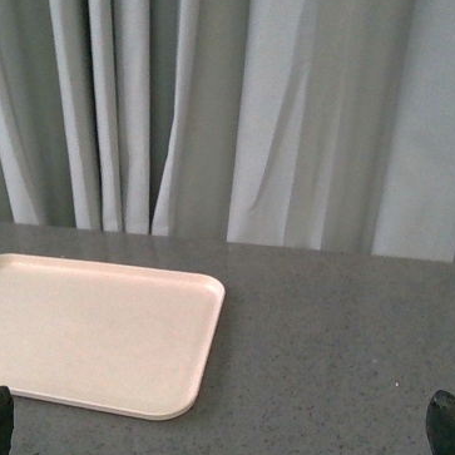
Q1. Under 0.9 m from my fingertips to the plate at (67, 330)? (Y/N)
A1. Y

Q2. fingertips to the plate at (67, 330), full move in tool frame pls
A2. 0.128 m left, 0.229 m down, 0.360 m forward

